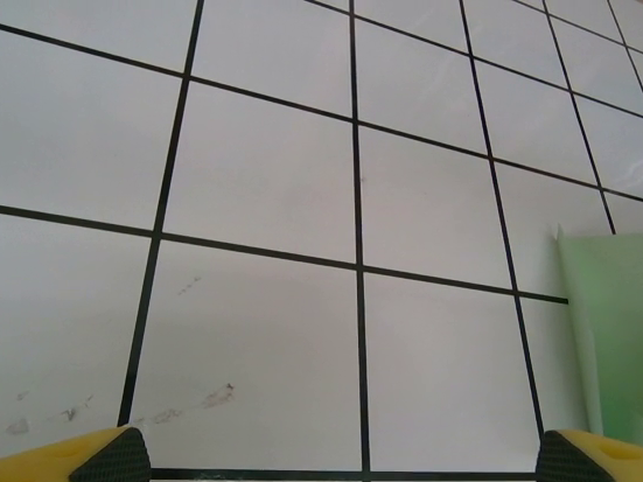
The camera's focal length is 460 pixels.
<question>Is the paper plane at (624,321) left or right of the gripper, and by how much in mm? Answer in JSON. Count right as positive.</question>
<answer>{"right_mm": 184}</answer>
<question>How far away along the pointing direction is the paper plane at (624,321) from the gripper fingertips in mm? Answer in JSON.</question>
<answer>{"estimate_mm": 186}</answer>
